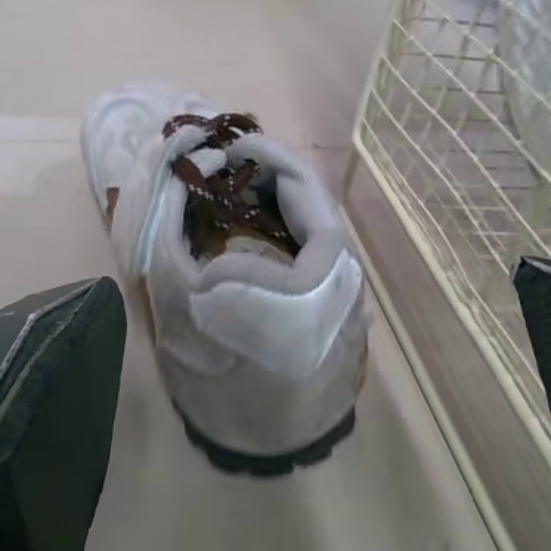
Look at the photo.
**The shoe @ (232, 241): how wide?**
The width across the shoe @ (232, 241) works out to 5.3 cm.

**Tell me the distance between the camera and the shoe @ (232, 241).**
Measured from the camera, the shoe @ (232, 241) is 15.5 cm away.

